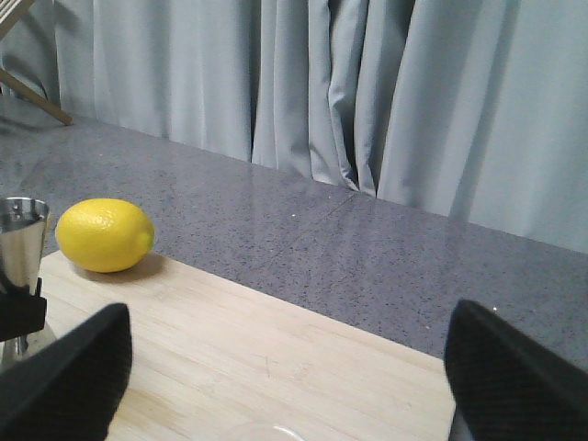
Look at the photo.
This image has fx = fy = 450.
- What distance is there between point x=22, y=67 and point x=102, y=50? Measure in centimeters.
- 20.7 centimetres
- Order point x=22, y=67 and point x=172, y=18 by distance to the camera: which is closest?
- Point x=172, y=18
- Between point x=460, y=100 and point x=102, y=50, which is at greater depth?
- Point x=102, y=50
